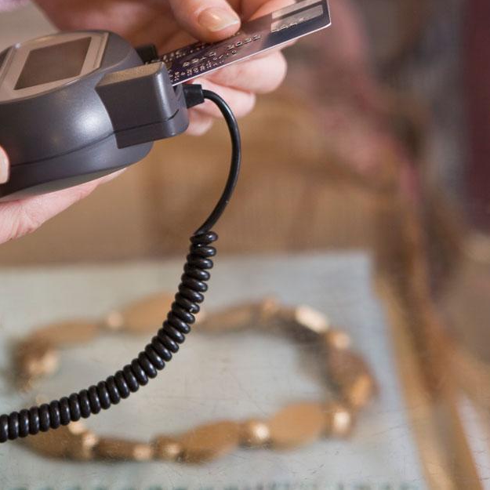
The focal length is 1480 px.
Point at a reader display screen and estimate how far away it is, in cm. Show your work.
Position in the image: (53, 63)
Endpoints: (16, 81), (90, 45)
Apparent size = sqrt((90 - 16)^2 + (81 - 45)^2) = 82 px
True size: about 3.1 cm
Depth = focal length * true size / apparent size = 1480 * 3.1 / 82 = 56.0 cm
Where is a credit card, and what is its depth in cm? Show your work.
Position in the image: (250, 39)
Endpoints: (171, 71), (329, 9)
Apparent size = sqrt((329 - 171)^2 + (71 - 9)^2) = 170 px
True size: about 6.4 cm
Depth = focal length * true size / apparent size = 1480 * 6.4 / 170 = 55.7 cm
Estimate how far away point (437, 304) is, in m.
0.634
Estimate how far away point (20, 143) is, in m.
0.518
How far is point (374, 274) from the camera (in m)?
0.652
